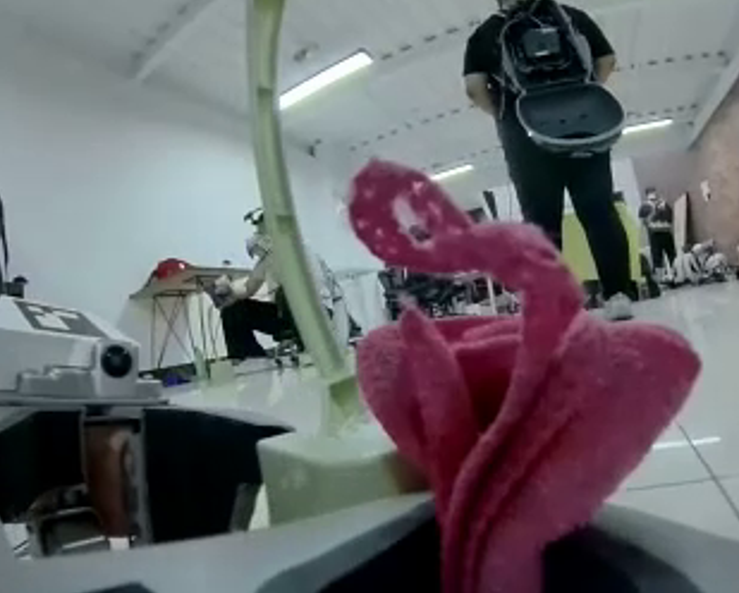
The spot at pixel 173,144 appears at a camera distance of 3.6 m.
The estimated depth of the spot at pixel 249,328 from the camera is 2.4 m.
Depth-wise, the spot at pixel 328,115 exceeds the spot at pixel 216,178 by 0.7 m.
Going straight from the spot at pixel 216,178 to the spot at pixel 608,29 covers 4.5 m.
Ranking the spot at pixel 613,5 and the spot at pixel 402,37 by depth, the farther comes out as the spot at pixel 402,37.
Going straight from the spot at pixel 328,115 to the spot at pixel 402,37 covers 1.6 m.
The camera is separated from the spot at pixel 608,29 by 2.8 m.
